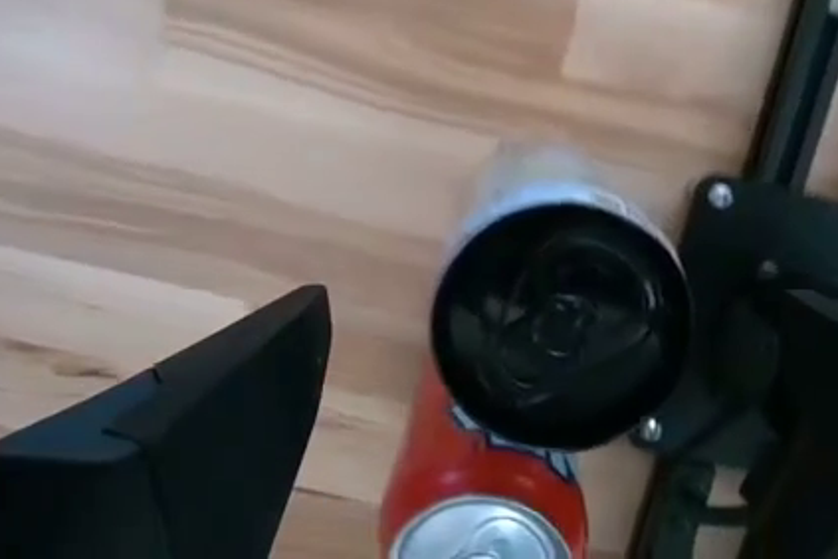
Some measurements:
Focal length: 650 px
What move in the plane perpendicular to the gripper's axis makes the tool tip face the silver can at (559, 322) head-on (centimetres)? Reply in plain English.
I'd say 0.0 cm to the left and 1.4 cm down.
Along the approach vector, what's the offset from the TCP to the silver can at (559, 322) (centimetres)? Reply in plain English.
Something like 2.0 cm.
